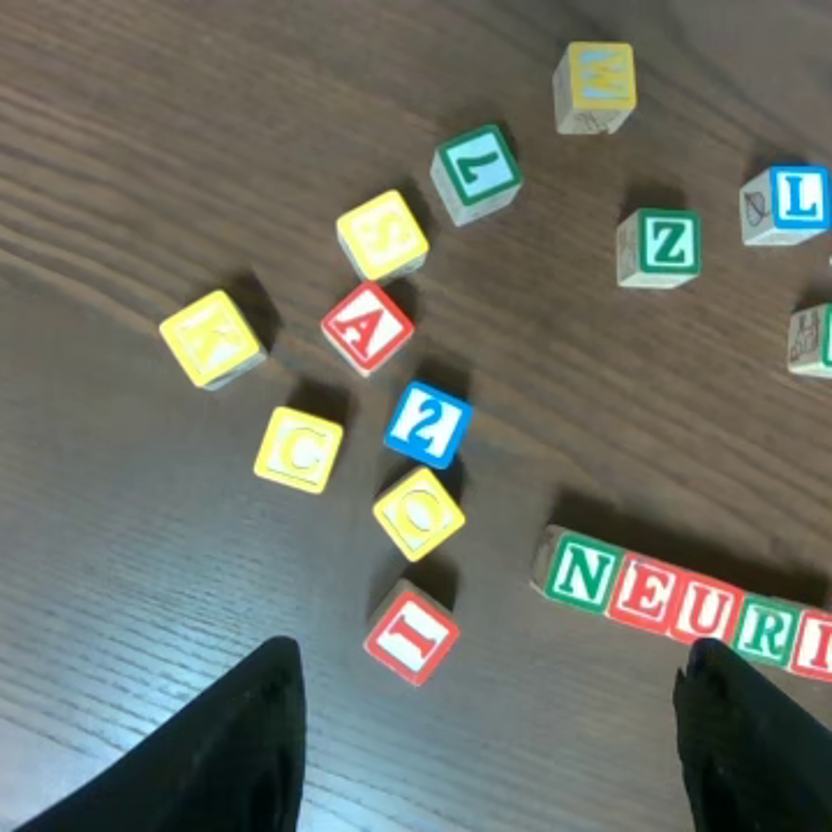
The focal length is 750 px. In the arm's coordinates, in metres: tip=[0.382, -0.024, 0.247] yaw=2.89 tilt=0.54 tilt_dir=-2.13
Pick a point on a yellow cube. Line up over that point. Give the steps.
Yellow cube: at (417, 511)
Where the gripper would land: (384, 527)
Gap right in the image: about 0.014 m
Gap up in the image: about 0.007 m
Image right, in the arm's axes = (cos(yaw), sin(yaw)) = (cos(2.89), sin(2.89)) = (-0.969, 0.249)
Image up, in the arm's axes = (-sin(yaw), cos(yaw)) = (-0.249, -0.969)
Move = gap right * image right + gap up * image up = 0.014 * (-0.969, 0.249) + 0.007 * (-0.249, -0.969) = (-0.015, -0.003) m
Goal = tip + move = (0.382, -0.024) + (-0.015, -0.003) = (0.367, -0.027) m
Length of the move = sqrt((-0.015)^2 + (-0.003)^2) = 0.015 m
Lined up before the move (within 0.02 m)? 0.015 < 0.02, so yes
